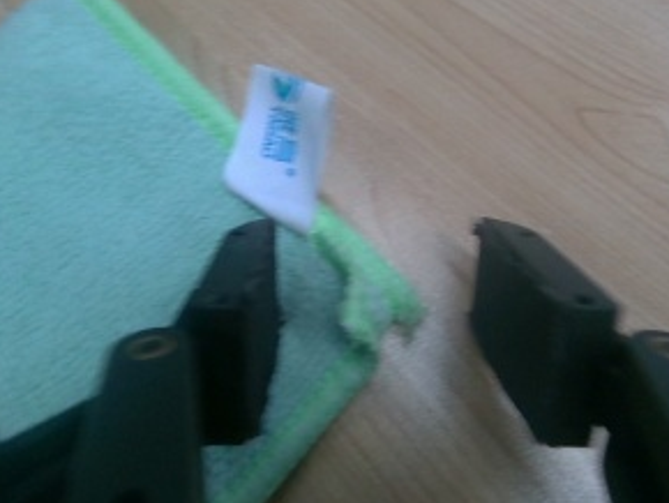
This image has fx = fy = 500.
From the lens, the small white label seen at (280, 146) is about 9.9 centimetres away.
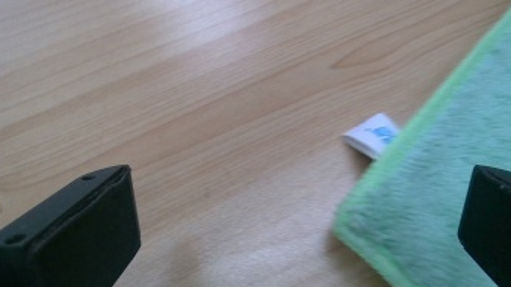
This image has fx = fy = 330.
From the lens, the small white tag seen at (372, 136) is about 14.0 centimetres away.
